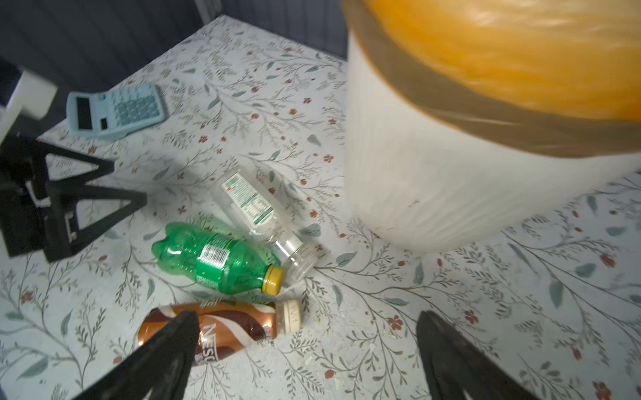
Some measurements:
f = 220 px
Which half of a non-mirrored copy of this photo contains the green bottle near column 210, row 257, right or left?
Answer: left
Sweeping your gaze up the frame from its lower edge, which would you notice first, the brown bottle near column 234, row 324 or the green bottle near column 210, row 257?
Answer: the brown bottle
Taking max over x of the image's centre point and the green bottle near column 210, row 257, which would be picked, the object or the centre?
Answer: the centre
